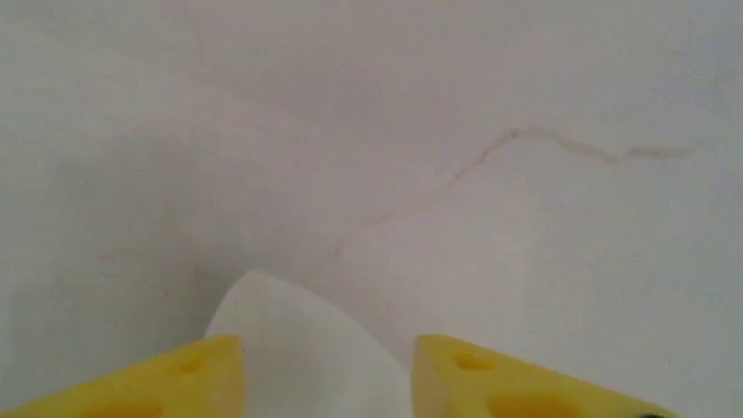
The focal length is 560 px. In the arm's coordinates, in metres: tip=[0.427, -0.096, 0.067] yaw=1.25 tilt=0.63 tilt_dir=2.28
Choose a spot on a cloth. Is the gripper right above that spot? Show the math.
Cloth: at (306, 386)
Going straight down, the gripper lands at: (266, 316)
Gap right in the picture ~ 0.009 m
Gap up in the picture ~ -0.017 m
Picture right, in the arm's axes = (cos(yaw), sin(yaw)) = (cos(1.25), sin(1.25)) = (0.315, 0.949)
Picture up, in the arm's axes = (-sin(yaw), cos(yaw)) = (-0.949, 0.315)
Move = gap right * picture right + gap up * picture up = 0.009 * (0.315, 0.949) + (-0.017) * (-0.949, 0.315) = (0.019, 0.003) m
Target = tip + move = (0.427, -0.096) + (0.019, 0.003) = (0.446, -0.093) m
Length of the move = sqrt(0.019**2 + 0.003**2) = 0.019 m
Lined up (within 0.02 m)? 0.019 < 0.02, so yes
